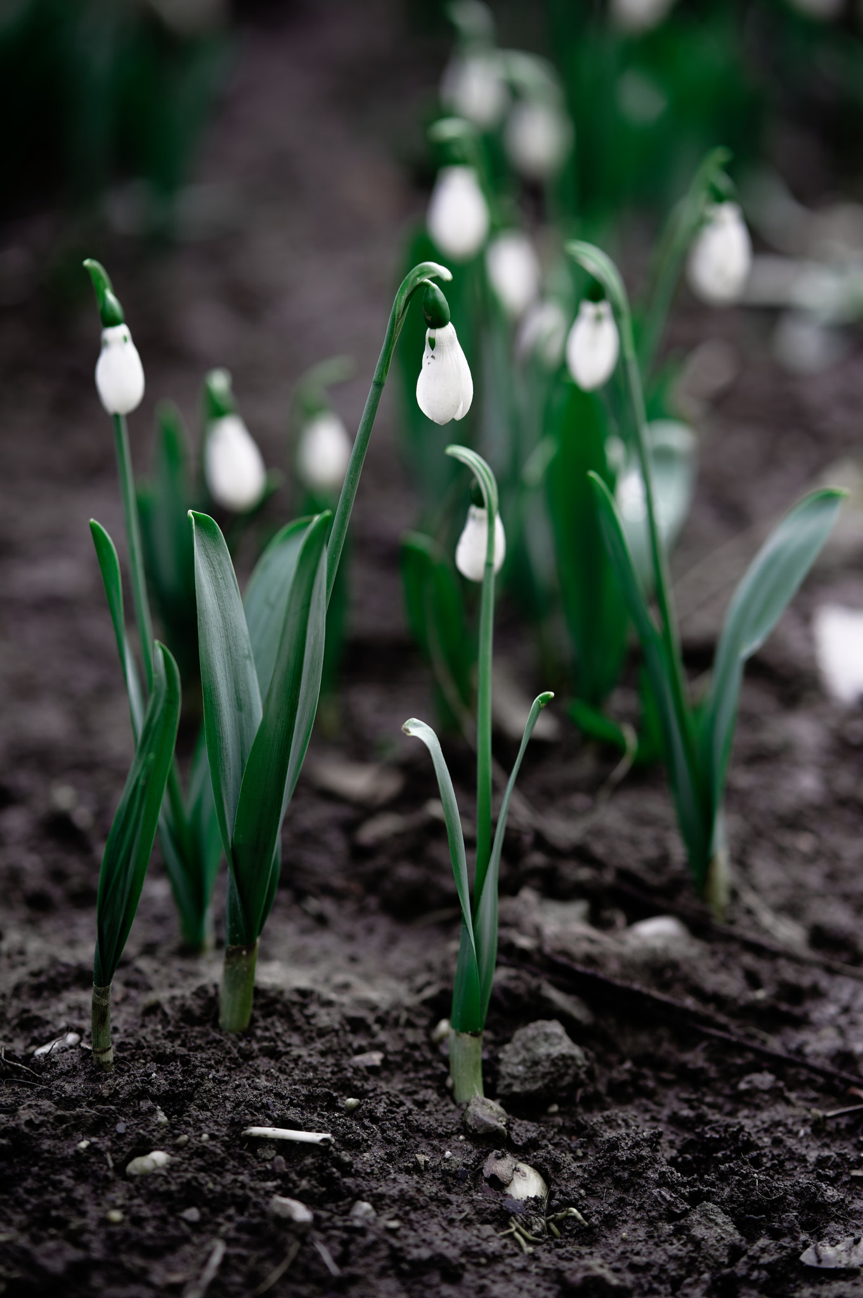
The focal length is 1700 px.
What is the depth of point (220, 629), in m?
0.297
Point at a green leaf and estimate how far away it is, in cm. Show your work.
Position in the image: (283, 728)
Opposite edges: (248, 938), (326, 510)
Size in the image = sqrt((326 - 248)**2 + (938 - 510)**2) = 435 px
Actual size ~ 7.5 cm
Depth = focal length * actual size / size in the image = 1700 * 7.5 / 435 = 29.3 cm
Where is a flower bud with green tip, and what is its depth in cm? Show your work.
Position in the image: (442, 365)
Opposite edges: (435, 284), (448, 422)
Size in the image = sqrt((448 - 435)**2 + (422 - 284)**2) = 139 px
Actual size ~ 2.3 cm
Depth = focal length * actual size / size in the image = 1700 * 2.3 / 139 = 28.1 cm
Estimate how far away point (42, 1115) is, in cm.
29.3
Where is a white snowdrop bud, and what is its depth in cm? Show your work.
Position in the image: (720, 256)
Opposite edges: (713, 305), (730, 203)
Size in the image = sqrt((730 - 713)**2 + (305 - 203)**2) = 103 px
Actual size ~ 2.2 cm
Depth = focal length * actual size / size in the image = 1700 * 2.2 / 103 = 36.3 cm
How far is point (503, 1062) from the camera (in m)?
0.317
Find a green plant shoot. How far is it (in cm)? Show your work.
Position in the image: (739, 637)
Opposite edges: (603, 253), (723, 912)
Size in the image = sqrt((723 - 603)**2 + (912 - 253)**2) = 670 px
Actual size ~ 13.3 cm
Depth = focal length * actual size / size in the image = 1700 * 13.3 / 670 = 33.7 cm
